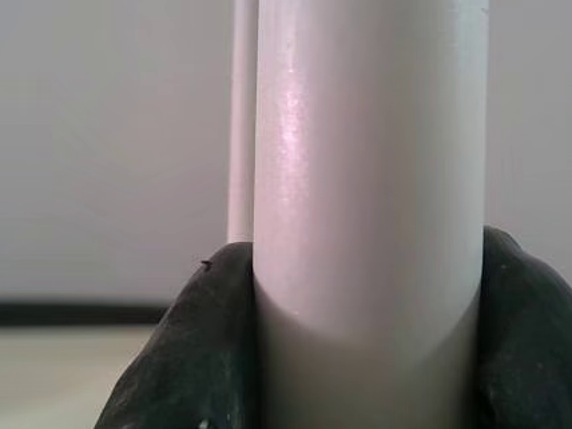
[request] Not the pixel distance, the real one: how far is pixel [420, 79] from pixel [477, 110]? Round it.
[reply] Straight line: 1 cm.
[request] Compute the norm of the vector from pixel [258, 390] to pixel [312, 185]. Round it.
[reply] My estimate is 3 cm.
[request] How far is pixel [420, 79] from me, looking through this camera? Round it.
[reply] Around 7 cm.
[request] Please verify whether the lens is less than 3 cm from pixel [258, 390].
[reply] Nope
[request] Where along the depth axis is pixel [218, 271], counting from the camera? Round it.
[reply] The depth is 8 cm.
